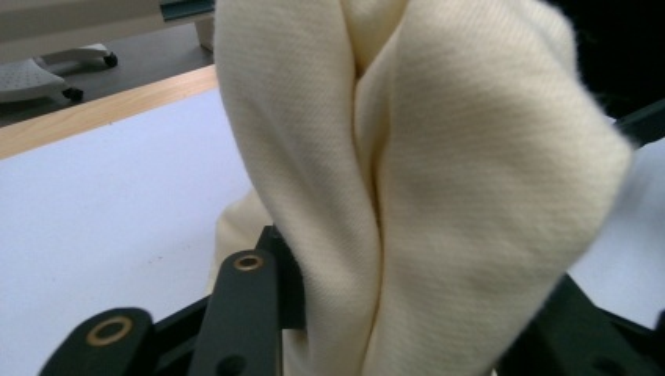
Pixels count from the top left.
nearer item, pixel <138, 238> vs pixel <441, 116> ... pixel <441, 116>
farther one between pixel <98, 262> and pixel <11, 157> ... pixel <11, 157>
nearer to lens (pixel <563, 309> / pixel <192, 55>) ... pixel <563, 309>
